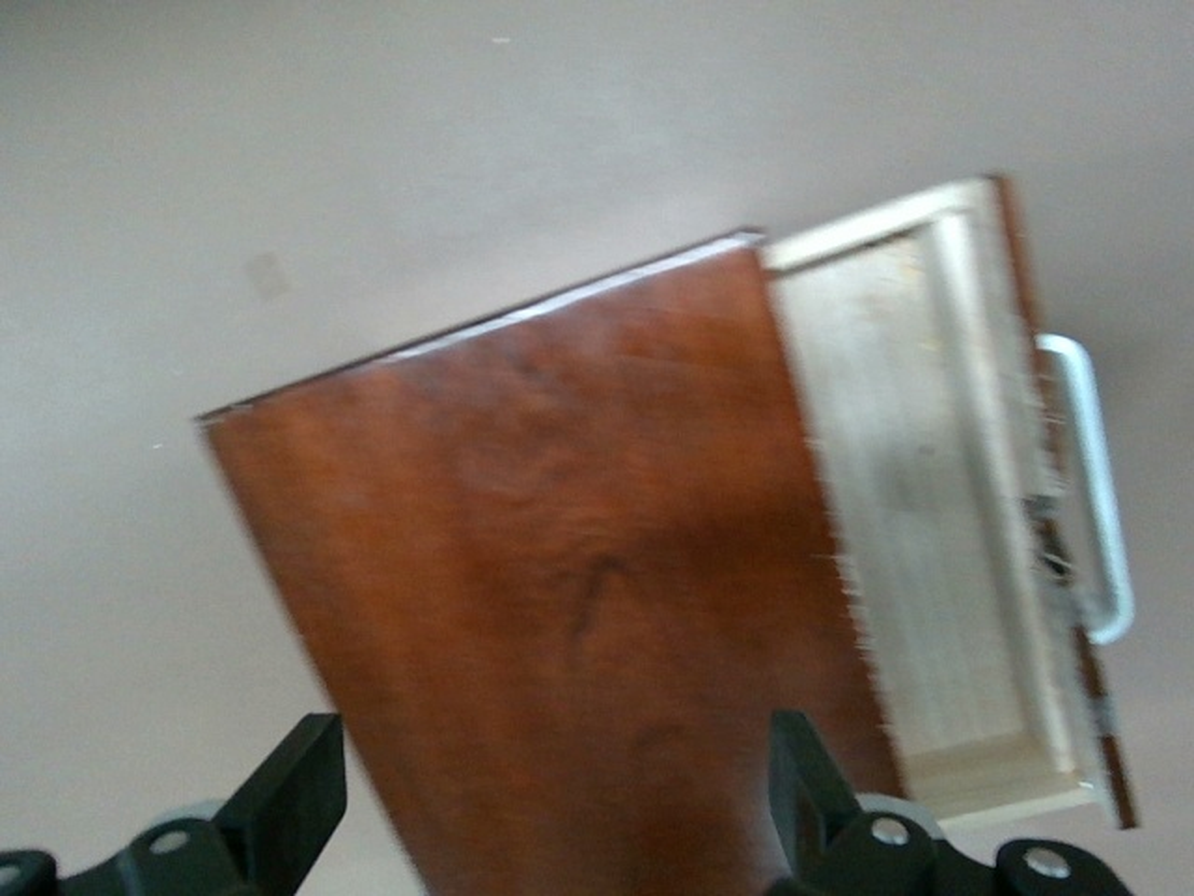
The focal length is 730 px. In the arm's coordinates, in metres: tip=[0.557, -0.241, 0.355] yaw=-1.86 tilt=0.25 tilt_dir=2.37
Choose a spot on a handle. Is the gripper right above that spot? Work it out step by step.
Handle: at (1112, 605)
Spot straight below the gripper: (619, 492)
Error right in the image ≈ 0.246 m
Error up in the image ≈ -0.080 m
Image right, in the arm's axes = (cos(yaw), sin(yaw)) = (cos(-1.86), sin(-1.86)) = (-0.285, -0.958)
Image up, in the arm's axes = (-sin(yaw), cos(yaw)) = (0.958, -0.285)
Move = error right · image right + error up · image up = 0.246 · (-0.285, -0.958) + (-0.080) · (0.958, -0.285) = (-0.147, -0.213) m
New position = tip + move = (0.557, -0.241) + (-0.147, -0.213) = (0.410, -0.454) m
Length of the move = √((-0.147)² + (-0.213)²) = 0.259 m
Lined up (within 0.02 m)? 0.259 ≥ 0.02, so no
